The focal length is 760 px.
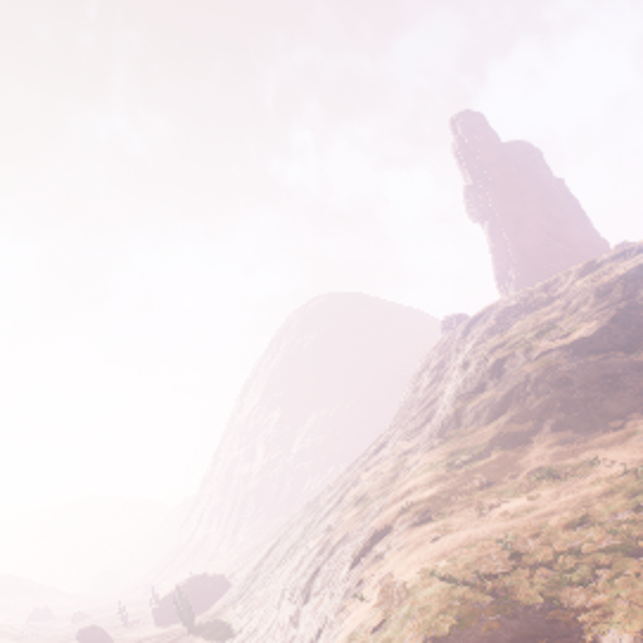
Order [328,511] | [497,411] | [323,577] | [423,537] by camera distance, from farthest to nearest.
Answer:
[328,511] → [497,411] → [323,577] → [423,537]

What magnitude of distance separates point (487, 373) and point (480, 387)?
1.34 meters

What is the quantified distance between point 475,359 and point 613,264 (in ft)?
54.1

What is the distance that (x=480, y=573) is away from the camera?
31620mm

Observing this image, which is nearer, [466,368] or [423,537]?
[423,537]

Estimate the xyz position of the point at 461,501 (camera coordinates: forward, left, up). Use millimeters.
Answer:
(42546, -6664, -9141)

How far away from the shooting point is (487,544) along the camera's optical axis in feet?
116

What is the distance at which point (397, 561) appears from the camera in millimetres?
37898

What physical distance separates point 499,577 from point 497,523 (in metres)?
7.43

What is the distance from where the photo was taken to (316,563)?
51.9 metres

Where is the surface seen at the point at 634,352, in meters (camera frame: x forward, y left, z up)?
(57.11, -20.43, -1.77)

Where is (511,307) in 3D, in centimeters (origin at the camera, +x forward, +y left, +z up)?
(7643, -1691, 166)

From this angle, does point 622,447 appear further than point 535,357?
No

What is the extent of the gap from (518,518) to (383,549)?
6.69 metres

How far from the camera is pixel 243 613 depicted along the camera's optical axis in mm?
63918

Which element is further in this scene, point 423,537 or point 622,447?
point 622,447

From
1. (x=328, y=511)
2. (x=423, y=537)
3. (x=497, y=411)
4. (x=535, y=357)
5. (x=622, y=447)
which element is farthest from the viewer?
(x=328, y=511)

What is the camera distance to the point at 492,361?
210 ft

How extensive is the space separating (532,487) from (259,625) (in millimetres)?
25796

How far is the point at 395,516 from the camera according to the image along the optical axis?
43.8m

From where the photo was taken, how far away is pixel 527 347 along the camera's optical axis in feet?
205

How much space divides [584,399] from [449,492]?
1276cm

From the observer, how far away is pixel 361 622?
32.5 m
